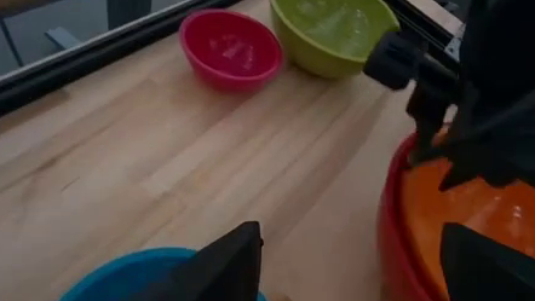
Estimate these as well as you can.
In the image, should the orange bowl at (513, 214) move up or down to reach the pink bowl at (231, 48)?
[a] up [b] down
[a] up
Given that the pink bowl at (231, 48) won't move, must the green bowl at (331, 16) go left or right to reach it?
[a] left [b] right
[a] left
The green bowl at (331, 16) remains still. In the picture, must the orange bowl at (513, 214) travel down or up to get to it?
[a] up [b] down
[a] up
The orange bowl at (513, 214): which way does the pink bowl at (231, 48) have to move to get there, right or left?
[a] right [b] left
[a] right
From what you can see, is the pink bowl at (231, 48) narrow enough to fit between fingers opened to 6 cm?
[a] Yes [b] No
[b] No
